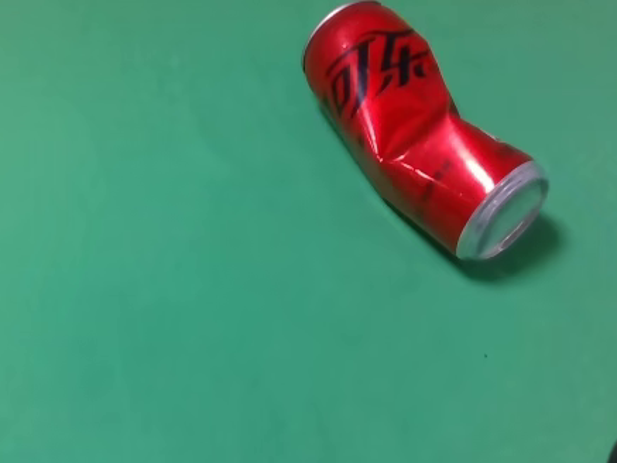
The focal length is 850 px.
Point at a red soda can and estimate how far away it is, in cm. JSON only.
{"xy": [472, 189], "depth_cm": 37.3}
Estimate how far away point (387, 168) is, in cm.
40.7
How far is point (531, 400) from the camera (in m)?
0.373
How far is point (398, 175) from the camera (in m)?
0.401
